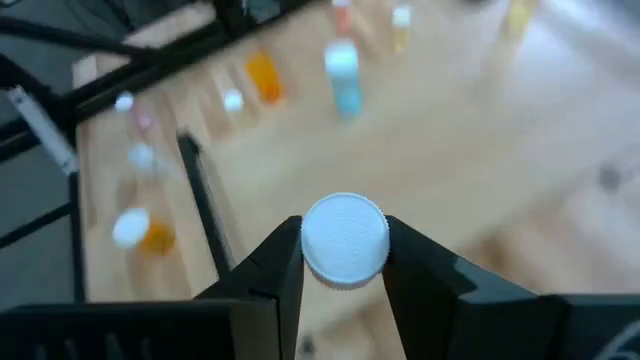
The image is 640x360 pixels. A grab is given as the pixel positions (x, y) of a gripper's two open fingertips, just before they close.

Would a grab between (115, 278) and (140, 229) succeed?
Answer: No

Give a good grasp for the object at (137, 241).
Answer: [[132, 258], [159, 212]]

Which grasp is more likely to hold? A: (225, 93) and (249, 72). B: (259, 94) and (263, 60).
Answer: B

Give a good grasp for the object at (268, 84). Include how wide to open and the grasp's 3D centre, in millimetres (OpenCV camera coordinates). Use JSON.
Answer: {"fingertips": [[248, 86], [281, 69]], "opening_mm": 58, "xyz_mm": [-83, -156, 509]}

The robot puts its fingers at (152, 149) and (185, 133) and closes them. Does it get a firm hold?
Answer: No

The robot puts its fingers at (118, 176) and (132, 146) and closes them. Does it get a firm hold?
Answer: No

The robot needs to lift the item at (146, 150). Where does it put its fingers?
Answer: [[138, 176], [162, 149]]

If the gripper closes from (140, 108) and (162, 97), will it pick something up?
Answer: No

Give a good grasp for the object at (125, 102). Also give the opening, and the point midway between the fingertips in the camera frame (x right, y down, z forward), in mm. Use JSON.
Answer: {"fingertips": [[124, 120], [146, 107]], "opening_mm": 42, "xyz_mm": [-304, -106, 541]}

